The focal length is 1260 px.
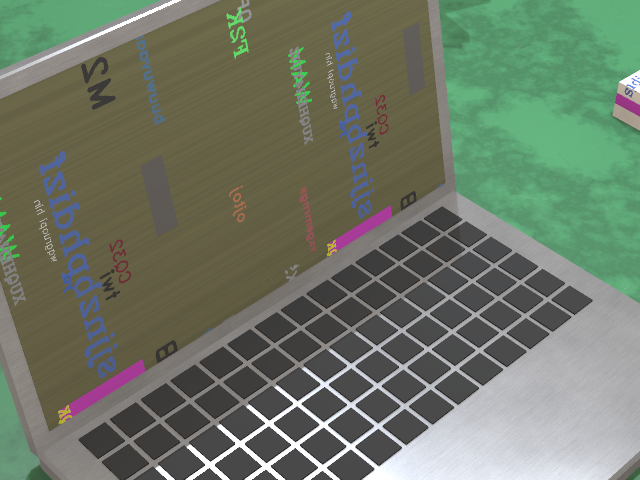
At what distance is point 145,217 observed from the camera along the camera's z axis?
1.985 ft

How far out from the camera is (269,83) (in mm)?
634

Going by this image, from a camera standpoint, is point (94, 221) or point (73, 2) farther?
point (73, 2)

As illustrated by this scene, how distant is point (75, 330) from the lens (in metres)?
0.597

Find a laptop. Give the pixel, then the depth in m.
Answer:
(285, 264), 0.682 m

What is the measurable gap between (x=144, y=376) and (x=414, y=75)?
0.226 m

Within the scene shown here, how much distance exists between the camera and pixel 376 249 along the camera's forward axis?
28.42 inches

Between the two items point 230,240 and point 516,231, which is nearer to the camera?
point 230,240

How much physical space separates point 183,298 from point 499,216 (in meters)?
0.223

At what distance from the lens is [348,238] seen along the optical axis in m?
0.710

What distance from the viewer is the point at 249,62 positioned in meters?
0.620

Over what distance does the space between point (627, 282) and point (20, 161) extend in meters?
0.356

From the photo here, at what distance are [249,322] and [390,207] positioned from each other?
113 millimetres

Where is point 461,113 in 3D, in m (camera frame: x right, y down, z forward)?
(0.095, -0.085, 0.847)

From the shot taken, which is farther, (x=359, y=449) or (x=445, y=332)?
(x=445, y=332)

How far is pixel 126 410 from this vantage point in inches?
24.63

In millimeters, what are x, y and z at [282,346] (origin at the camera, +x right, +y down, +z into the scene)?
(-20, 56, 661)

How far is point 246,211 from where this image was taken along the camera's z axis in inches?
25.58
